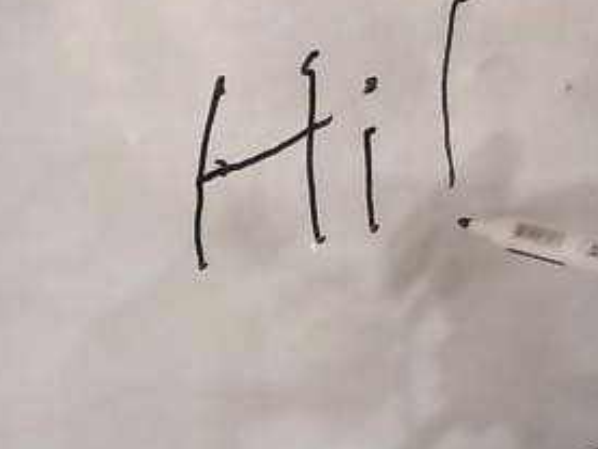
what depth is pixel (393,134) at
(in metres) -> About 0.409 metres from the camera.
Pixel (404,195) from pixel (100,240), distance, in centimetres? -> ~13.4 centimetres
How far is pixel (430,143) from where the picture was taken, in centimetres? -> The depth is 41.9 centimetres.
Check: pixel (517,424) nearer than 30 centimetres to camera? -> no
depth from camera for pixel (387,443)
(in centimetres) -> It's roughly 47.2 centimetres from the lens.
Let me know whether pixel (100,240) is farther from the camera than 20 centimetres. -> yes
